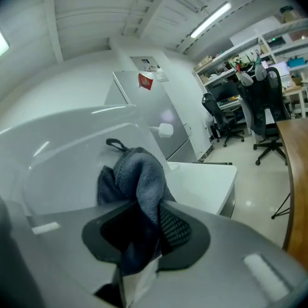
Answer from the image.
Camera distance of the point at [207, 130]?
2117 millimeters
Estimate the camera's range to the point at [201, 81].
2078 millimeters
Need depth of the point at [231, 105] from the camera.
1539 millimeters
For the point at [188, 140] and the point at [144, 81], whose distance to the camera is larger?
the point at [188, 140]
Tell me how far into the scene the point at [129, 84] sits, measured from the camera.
639 millimeters
